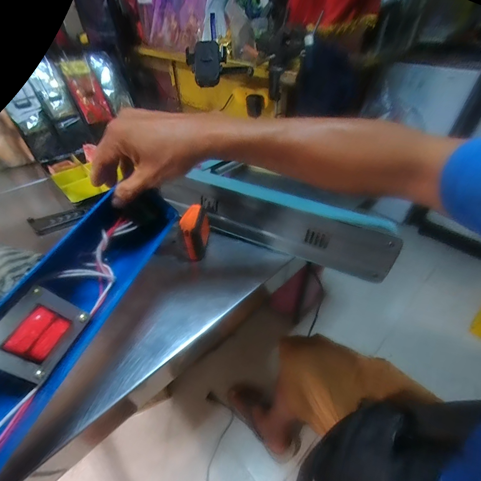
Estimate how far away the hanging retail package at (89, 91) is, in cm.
68.0
